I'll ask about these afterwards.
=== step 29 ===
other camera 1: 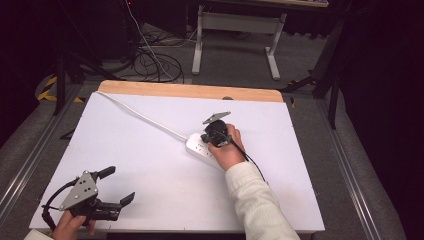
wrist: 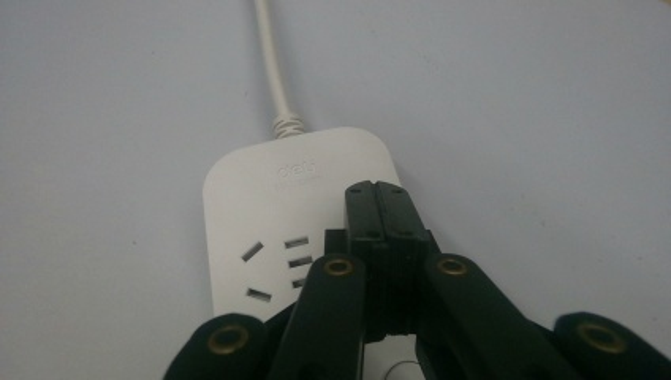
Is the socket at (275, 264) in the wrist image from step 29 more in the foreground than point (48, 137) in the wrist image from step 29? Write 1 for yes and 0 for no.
1
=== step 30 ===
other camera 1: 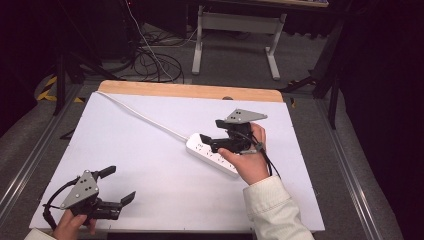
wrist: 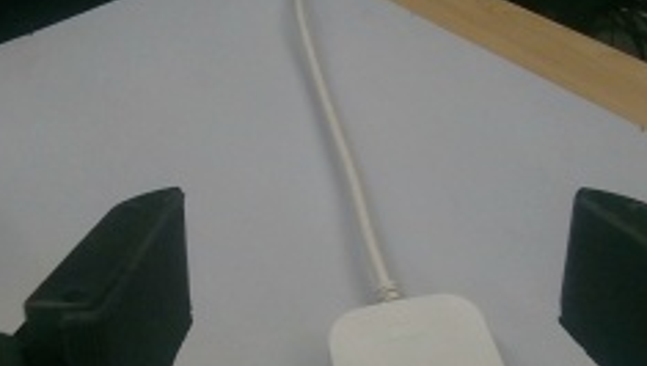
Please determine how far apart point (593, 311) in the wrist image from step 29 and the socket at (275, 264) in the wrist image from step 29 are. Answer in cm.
The distance is about 12.2 centimetres.
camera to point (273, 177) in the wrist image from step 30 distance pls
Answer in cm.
Its depth is about 36.0 centimetres.
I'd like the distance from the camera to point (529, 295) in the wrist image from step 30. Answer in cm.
Roughly 29.7 centimetres from the viewpoint.
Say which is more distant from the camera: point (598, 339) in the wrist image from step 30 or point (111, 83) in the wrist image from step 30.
That would be point (111, 83) in the wrist image from step 30.
